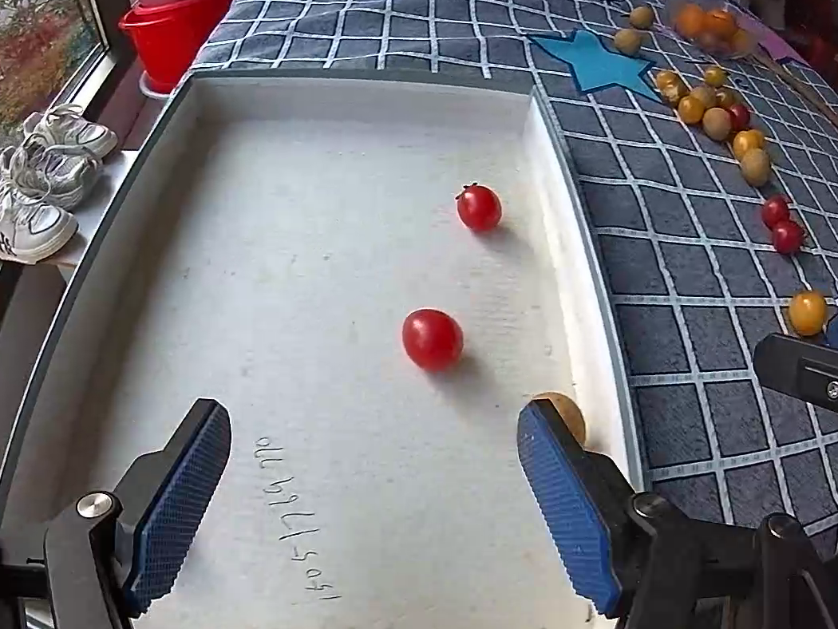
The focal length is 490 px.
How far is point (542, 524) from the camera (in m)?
0.15
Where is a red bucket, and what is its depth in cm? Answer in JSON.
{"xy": [170, 31], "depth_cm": 100.0}
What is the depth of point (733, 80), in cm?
37.4
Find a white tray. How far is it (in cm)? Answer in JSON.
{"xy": [263, 251], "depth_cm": 22.5}
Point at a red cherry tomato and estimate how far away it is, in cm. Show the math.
Position in the image: (432, 334)
Endpoints: (402, 339), (463, 339)
Size in the image = 463 - 402 = 61 px
Actual size: about 2.3 cm
Depth = focal length * actual size / size in the image = 490 * 2.3 / 61 = 18.5 cm
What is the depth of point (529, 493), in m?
0.16
